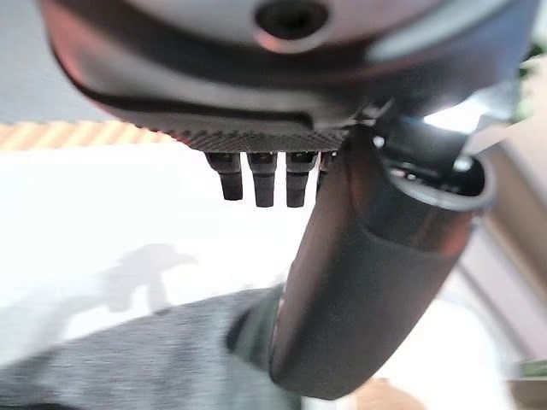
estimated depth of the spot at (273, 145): 7.9 centimeters.
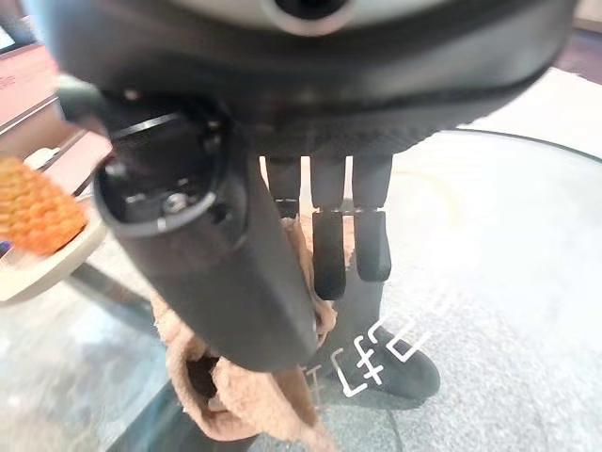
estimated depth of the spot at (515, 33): 4.1 centimeters.
